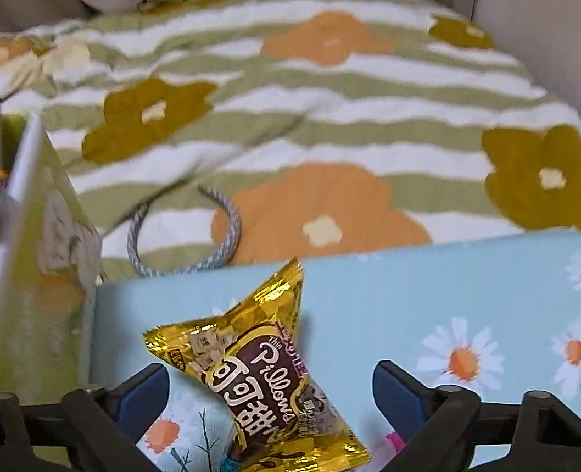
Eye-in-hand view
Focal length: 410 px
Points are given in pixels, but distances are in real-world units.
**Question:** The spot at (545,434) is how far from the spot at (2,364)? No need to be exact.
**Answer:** 166 millimetres

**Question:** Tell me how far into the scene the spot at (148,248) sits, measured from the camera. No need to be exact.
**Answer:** 500 millimetres

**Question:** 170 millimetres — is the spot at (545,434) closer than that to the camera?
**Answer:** yes

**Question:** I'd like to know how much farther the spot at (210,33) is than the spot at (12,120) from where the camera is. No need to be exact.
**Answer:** 625 millimetres

